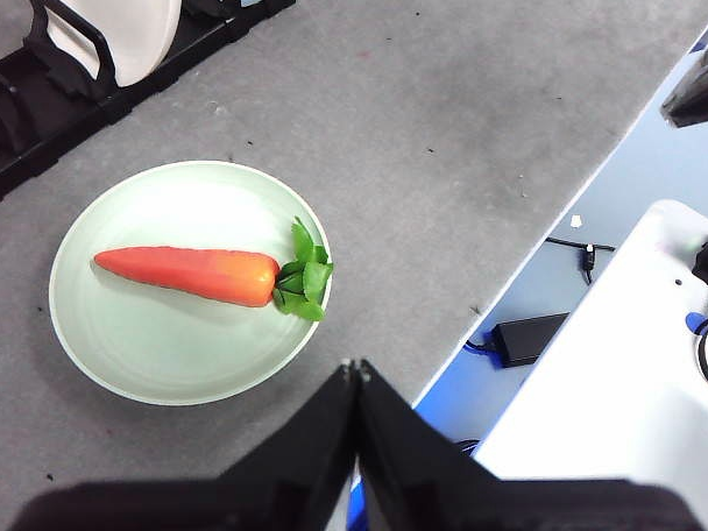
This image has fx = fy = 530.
Q1. Quick sanity check: pixel [275, 342] more than 88 cm out from the camera? Return a boolean.
A1. False

Q2. Say the depth of pixel [437, 373]. Answer in a sentence.
A2. That's 39.0 cm.

Q3. How far away from the viewer does pixel [35, 117] sit? Tell me briefly.
A3. Approximately 45.7 cm.

Q4. Pixel [33, 84] — depth? Answer in a sentence.
A4. It's 47.6 cm away.

Q5. Depth of pixel [221, 64] from the viewer? Answer in a sentence.
A5. I'd say 51.5 cm.

Q6. Judge whether pixel [658, 64] lies more than 36 cm away from the camera. Return a boolean.
A6. True

